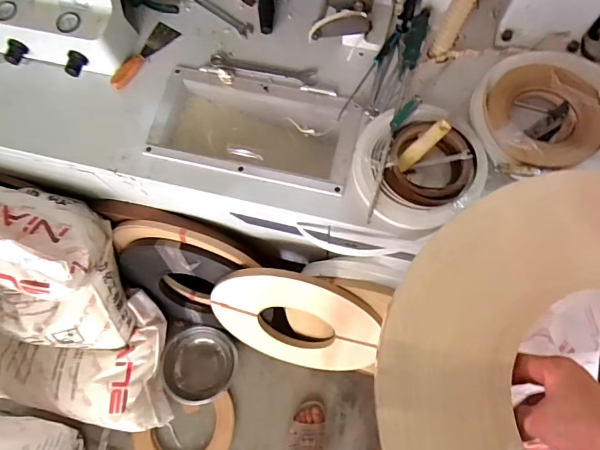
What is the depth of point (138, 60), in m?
0.875
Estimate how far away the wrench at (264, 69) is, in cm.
86.5
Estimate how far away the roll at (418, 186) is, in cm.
76.7
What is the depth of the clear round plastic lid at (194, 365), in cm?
124.3
